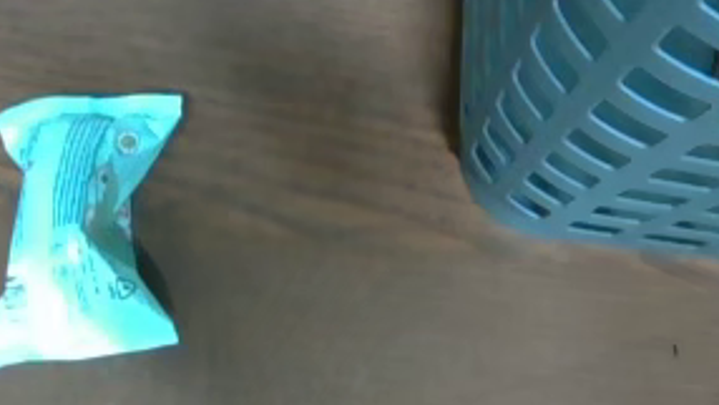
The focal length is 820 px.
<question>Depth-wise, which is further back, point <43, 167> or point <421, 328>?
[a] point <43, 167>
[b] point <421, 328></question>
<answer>[b] point <421, 328></answer>
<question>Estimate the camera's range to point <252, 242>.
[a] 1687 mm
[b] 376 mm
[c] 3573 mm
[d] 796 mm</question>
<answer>[b] 376 mm</answer>
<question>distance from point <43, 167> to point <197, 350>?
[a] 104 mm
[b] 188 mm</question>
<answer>[a] 104 mm</answer>
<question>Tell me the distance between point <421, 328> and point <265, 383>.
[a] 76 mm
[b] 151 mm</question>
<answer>[a] 76 mm</answer>
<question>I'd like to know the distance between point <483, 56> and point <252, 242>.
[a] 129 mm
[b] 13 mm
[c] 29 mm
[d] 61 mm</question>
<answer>[a] 129 mm</answer>
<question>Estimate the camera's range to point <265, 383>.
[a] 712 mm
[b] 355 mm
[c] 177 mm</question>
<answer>[b] 355 mm</answer>
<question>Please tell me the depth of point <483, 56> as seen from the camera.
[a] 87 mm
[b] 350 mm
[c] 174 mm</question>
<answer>[b] 350 mm</answer>
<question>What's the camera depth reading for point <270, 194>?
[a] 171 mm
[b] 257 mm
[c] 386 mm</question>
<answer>[c] 386 mm</answer>
